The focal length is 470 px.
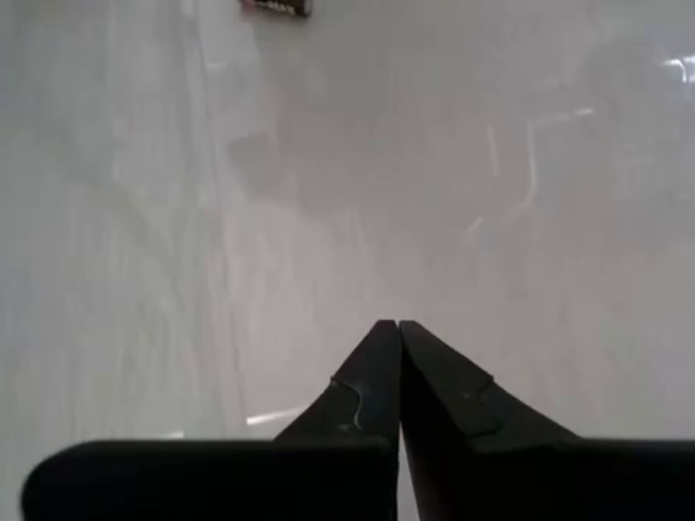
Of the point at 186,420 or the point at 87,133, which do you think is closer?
the point at 186,420

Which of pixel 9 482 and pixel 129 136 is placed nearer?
pixel 9 482

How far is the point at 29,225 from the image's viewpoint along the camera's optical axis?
0.801 feet

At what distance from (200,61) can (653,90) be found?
10.10 inches

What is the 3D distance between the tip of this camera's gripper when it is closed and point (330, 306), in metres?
0.107

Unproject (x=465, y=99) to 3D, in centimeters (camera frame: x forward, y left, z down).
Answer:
(25.8, -6.5, -8.8)

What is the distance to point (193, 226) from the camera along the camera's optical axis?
0.777 ft

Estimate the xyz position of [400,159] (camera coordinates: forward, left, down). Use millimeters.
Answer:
(244, -27, -52)

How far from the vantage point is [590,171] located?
0.769ft

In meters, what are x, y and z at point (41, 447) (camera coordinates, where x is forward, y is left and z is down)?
(0.198, 0.130, 0.080)

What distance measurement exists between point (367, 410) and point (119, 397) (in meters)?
0.177

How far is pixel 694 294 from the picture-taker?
206mm

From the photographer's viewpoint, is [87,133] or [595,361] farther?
[87,133]

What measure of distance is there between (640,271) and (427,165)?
0.110 m

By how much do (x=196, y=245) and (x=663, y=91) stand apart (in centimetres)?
25.9

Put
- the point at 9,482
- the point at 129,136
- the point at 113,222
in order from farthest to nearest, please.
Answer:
the point at 129,136 > the point at 113,222 > the point at 9,482

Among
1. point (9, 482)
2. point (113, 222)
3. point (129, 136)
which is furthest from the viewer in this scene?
point (129, 136)

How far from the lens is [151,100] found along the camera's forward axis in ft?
0.895

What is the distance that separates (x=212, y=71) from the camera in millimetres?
279

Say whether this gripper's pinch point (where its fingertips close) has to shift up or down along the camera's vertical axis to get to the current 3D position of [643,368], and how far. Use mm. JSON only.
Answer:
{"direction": "down", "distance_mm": 26}

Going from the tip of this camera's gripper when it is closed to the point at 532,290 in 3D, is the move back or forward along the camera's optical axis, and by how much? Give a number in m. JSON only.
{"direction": "forward", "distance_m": 0.103}

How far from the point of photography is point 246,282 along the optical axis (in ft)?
0.729

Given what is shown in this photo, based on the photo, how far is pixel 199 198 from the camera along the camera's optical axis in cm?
24.3

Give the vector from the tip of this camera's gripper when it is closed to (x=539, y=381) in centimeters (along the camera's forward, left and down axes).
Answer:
(8.7, -7.0, 3.1)

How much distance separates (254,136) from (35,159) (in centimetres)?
12.4

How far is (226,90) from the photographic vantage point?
0.272 meters

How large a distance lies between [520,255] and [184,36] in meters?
0.239
